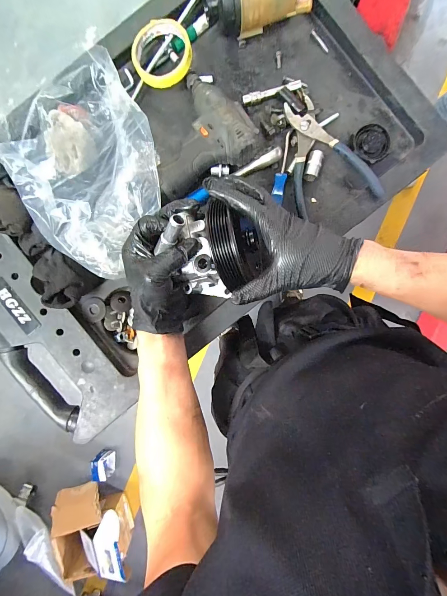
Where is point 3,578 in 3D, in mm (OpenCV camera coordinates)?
(-1133, 1443, 1434)

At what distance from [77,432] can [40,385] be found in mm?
97

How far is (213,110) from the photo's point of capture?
1.277 feet

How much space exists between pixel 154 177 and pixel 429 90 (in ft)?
5.488

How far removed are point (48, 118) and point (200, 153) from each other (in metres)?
0.203

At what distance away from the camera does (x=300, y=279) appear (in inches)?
11.93

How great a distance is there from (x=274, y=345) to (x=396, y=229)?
1313 millimetres

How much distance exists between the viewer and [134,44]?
414 millimetres

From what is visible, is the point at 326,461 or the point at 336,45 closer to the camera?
the point at 326,461

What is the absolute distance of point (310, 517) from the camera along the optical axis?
0.168 metres

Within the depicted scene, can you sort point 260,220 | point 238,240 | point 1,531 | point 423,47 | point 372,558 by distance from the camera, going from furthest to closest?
point 423,47 → point 1,531 → point 238,240 → point 260,220 → point 372,558

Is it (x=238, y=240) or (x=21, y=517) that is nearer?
(x=238, y=240)

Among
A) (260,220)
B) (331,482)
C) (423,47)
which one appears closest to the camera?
(331,482)

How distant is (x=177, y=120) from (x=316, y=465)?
0.494m

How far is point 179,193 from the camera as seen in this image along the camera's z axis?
0.411 meters

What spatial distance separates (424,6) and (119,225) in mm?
1897

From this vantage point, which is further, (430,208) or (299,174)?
(430,208)

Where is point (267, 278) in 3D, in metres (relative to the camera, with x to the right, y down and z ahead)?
(0.050, -0.021, 0.312)

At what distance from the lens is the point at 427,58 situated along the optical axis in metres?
1.349

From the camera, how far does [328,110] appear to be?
1.459ft

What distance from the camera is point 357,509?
0.160 metres

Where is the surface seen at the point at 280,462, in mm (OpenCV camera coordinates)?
(44, 126, 214)

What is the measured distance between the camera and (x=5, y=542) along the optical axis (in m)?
1.221
